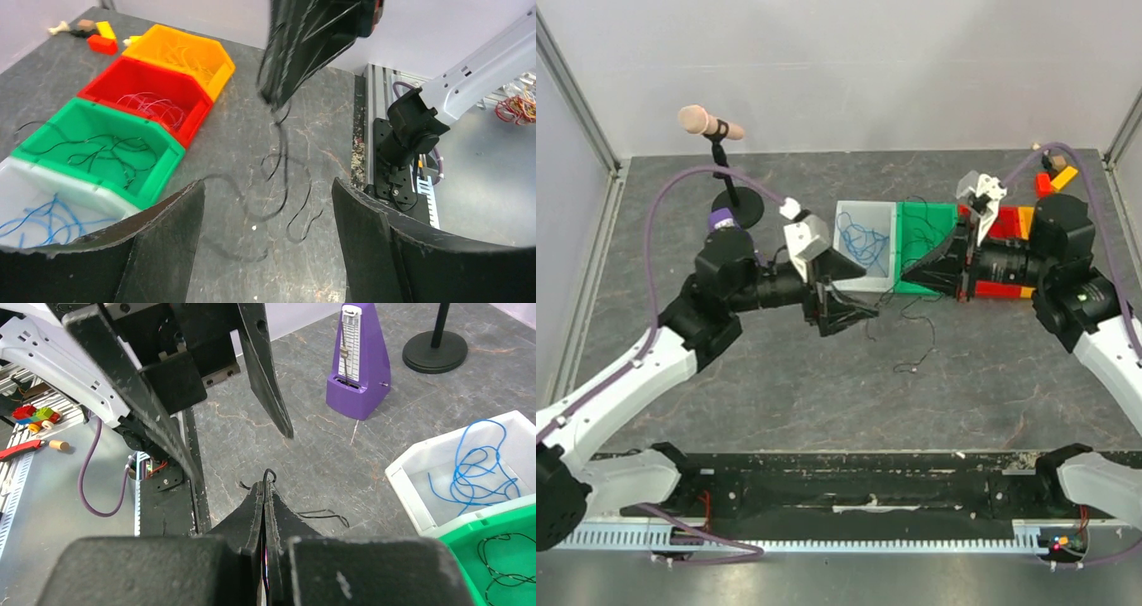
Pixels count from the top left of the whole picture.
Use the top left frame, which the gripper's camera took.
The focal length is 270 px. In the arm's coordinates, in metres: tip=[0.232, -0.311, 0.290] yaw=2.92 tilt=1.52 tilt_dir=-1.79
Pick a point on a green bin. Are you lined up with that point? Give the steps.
Green bin: pixel (158, 167)
Spot straight below the gripper: (248, 288)
Gap right in the picture ≈ -0.145 m
Gap up in the picture ≈ 0.153 m
Picture right, in the arm's axes = (cos(yaw), sin(yaw)) = (cos(2.92), sin(2.92)) = (-0.976, 0.220)
Picture up, in the arm's axes = (-sin(yaw), cos(yaw)) = (-0.220, -0.976)
Move = gap right × picture right + gap up × picture up = -0.145 × (-0.976, 0.220) + 0.153 × (-0.220, -0.976) = (0.108, -0.181) m
Target = tip + move = (0.232, -0.311) + (0.108, -0.181) = (0.340, -0.492) m
Length of the move = √(0.108² + (-0.181)²) = 0.211 m
Lined up (within 0.02 m)? 0.211 ≥ 0.02, so no
